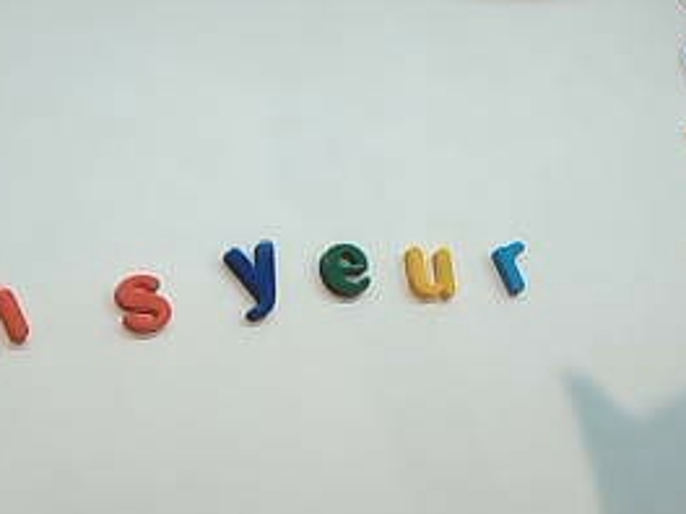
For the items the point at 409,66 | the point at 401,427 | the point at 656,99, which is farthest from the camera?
the point at 656,99

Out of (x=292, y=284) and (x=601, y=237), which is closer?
(x=292, y=284)

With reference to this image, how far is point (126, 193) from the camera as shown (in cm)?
49.3

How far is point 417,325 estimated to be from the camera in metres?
0.53

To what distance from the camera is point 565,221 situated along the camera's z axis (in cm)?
59.5

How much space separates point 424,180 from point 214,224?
0.374ft

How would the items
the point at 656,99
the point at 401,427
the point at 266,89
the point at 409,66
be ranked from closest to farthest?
the point at 401,427 → the point at 266,89 → the point at 409,66 → the point at 656,99

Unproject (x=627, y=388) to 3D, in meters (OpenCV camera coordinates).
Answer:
(0.138, 0.064, 0.571)

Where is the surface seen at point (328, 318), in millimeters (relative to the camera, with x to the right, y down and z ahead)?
(-6, 27, 512)

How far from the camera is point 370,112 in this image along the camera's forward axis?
56.7cm

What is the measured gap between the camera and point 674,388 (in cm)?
58.4

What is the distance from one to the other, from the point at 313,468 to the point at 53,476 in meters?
0.11

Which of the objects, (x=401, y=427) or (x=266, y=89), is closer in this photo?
(x=401, y=427)

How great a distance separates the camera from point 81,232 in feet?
1.57

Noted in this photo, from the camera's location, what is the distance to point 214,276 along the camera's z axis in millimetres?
495

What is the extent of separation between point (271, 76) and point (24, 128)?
0.12 meters

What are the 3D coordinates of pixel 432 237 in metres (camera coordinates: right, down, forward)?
(0.042, -0.009, 0.554)

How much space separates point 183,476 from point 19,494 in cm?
6.4

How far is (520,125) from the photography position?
1.993ft

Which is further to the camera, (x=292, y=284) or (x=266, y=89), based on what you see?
(x=266, y=89)

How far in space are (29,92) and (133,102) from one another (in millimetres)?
44

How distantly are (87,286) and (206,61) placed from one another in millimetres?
127

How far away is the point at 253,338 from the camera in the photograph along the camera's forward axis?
0.49 metres
